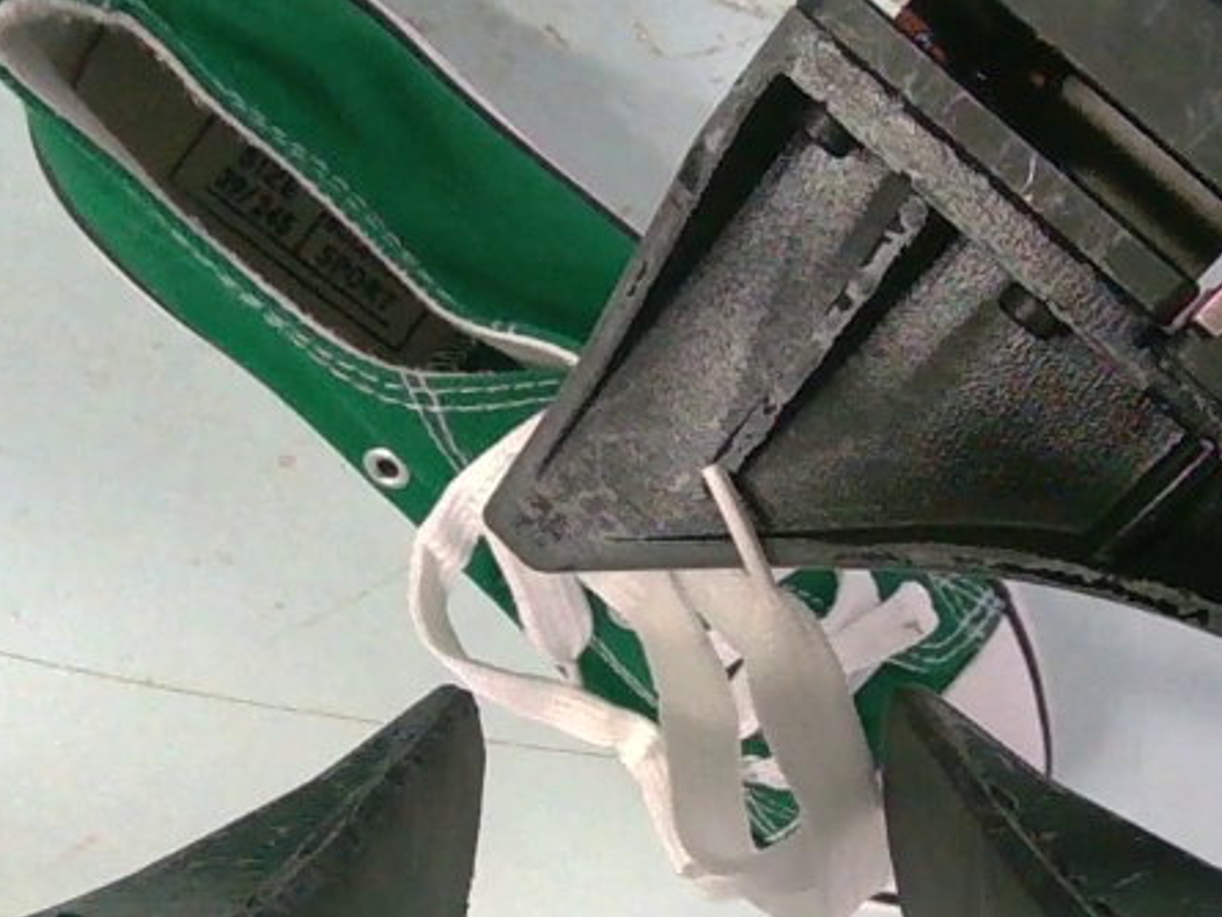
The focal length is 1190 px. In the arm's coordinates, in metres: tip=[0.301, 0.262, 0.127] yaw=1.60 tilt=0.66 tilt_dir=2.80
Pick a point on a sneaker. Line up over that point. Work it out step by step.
Sneaker: at (286, 168)
Spot straight below the gripper: (635, 652)
Offset right in the picture ≈ -0.043 m
Offset up in the picture ≈ 0.068 m
Picture right, in the arm's axes = (cos(yaw), sin(yaw)) = (cos(1.60), sin(1.60)) = (-0.029, 1.000)
Picture up, in the arm's axes = (-sin(yaw), cos(yaw)) = (-1.000, -0.029)
Move = offset right × picture right + offset up × picture up = -0.043 × (-0.029, 1.000) + 0.068 × (-1.000, -0.029) = (-0.067, -0.045) m
Target = tip + move = (0.301, 0.262) + (-0.067, -0.045) = (0.234, 0.217) m
Distance to move = √((-0.067)² + (-0.045)²) = 0.081 m
Lined up already (within 0.02 m)? 0.081 ≥ 0.02, so no
